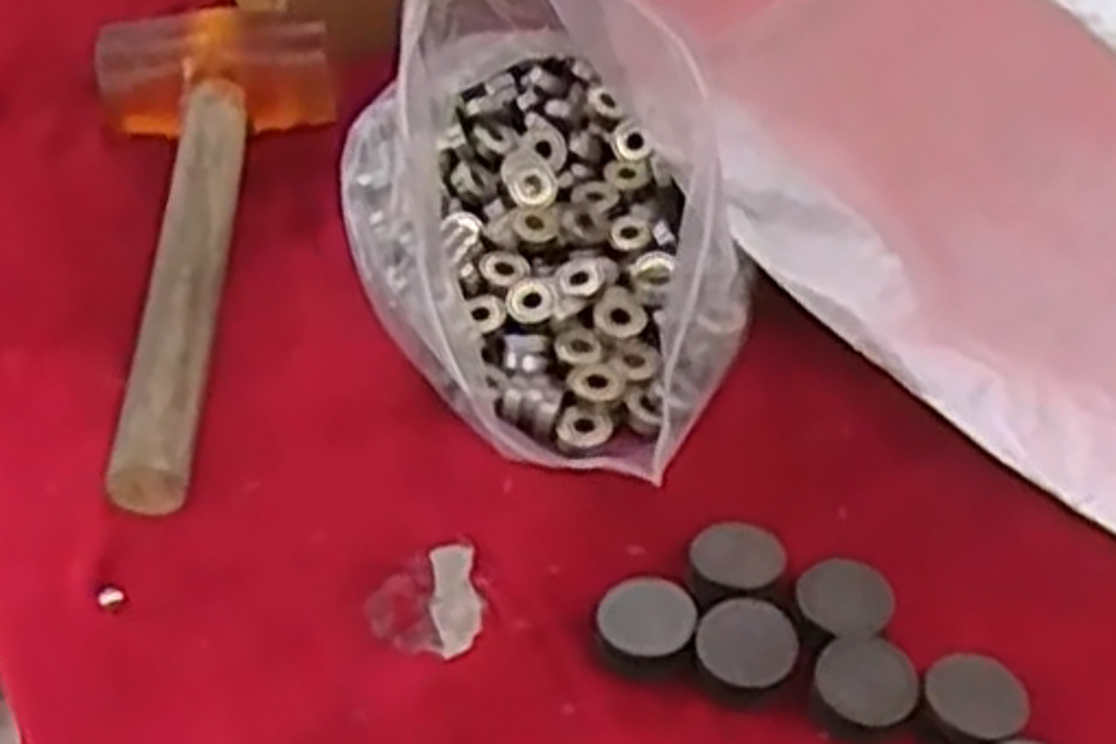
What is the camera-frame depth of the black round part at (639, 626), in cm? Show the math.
Edges: (593, 626), (696, 626)
True span parallel to the image plane ≈ 3.5 cm
Span in pixels = 696 - 593 = 103 px
Focal length ≈ 1460 px
Distance from the camera = focal length × true span / span in pixels = 1460 × 3.5 / 103 = 49.6 cm
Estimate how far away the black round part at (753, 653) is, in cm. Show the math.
Edges: (694, 646), (800, 646)
True span parallel to the image plane ≈ 3.5 cm
Span in pixels = 800 - 694 = 106 px
Distance from the camera = focal length × true span / span in pixels = 1460 × 3.5 / 106 = 48.2 cm
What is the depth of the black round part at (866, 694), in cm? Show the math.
Edges: (811, 690), (921, 690)
True span parallel to the image plane ≈ 3.6 cm
Span in pixels = 921 - 811 = 110 px
Distance from the camera = focal length × true span / span in pixels = 1460 × 3.6 / 110 = 47.8 cm
